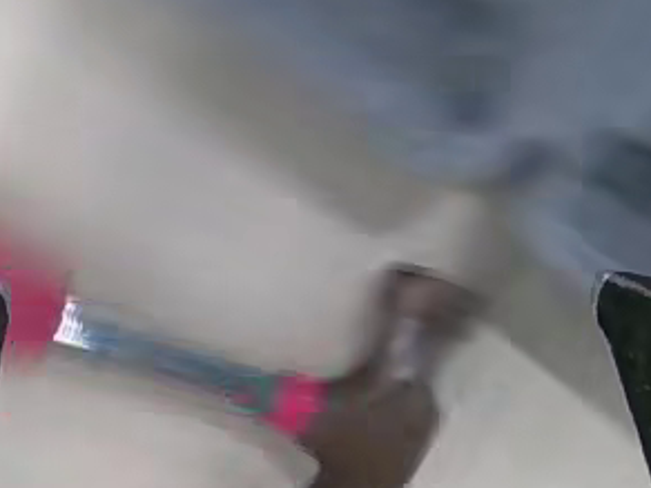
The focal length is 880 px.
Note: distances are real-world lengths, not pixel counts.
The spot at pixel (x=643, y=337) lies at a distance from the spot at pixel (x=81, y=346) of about 4 inches.
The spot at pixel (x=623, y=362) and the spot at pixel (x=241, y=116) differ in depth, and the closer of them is the spot at pixel (x=623, y=362).
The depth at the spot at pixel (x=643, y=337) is 4 inches.
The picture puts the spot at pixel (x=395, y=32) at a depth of 6 inches.
